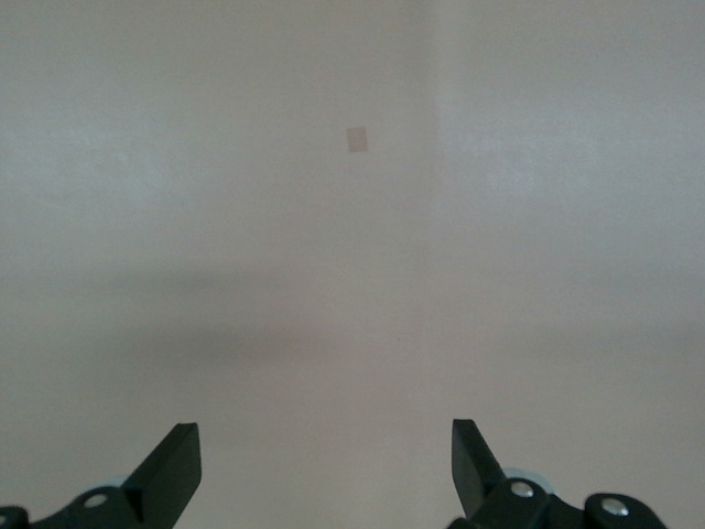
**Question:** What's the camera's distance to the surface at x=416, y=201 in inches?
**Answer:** 21.3 in.

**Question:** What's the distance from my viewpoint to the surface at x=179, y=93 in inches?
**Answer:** 20.7 in.

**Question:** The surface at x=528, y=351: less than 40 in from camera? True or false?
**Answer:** True.

